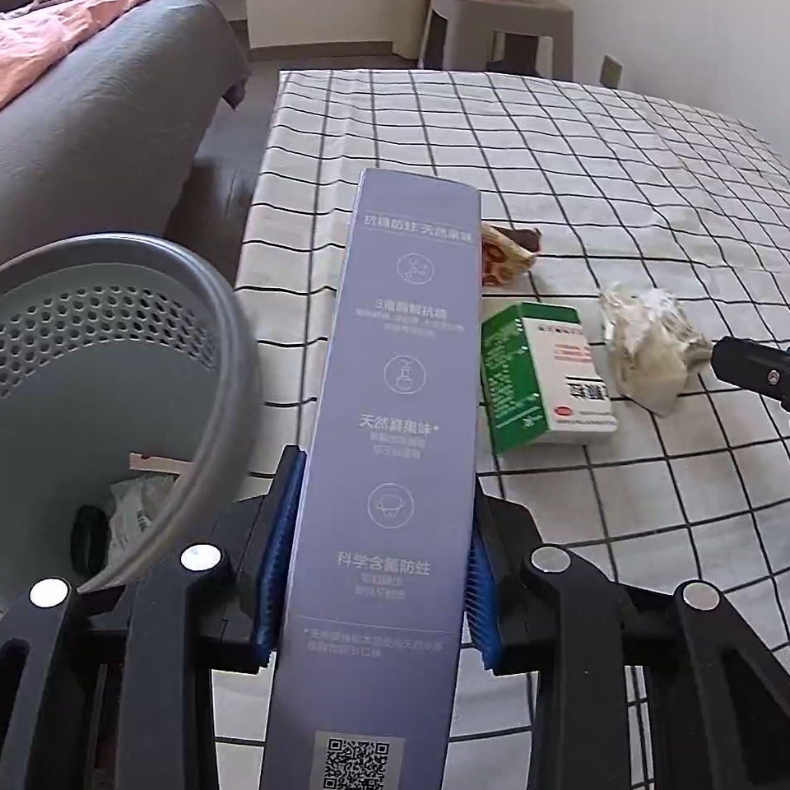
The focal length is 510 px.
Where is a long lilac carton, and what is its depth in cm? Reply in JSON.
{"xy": [373, 605], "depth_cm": 7.9}
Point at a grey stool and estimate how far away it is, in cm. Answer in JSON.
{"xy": [469, 18], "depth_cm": 86.9}
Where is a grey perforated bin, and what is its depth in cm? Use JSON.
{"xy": [90, 352], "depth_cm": 35.2}
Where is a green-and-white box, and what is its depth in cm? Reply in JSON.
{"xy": [546, 393], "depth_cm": 21.8}
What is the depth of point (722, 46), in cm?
69.9
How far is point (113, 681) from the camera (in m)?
0.063
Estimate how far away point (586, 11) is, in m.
1.166
